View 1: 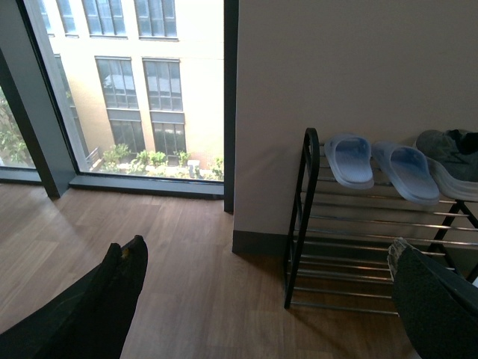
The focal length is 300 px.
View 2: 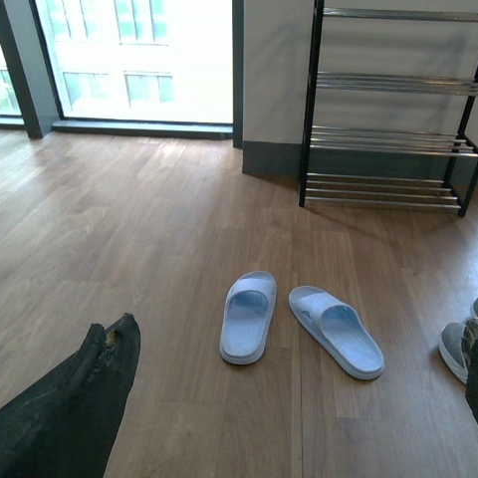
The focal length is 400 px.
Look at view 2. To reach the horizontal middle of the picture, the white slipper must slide left.
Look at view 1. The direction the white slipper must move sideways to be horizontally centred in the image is left.
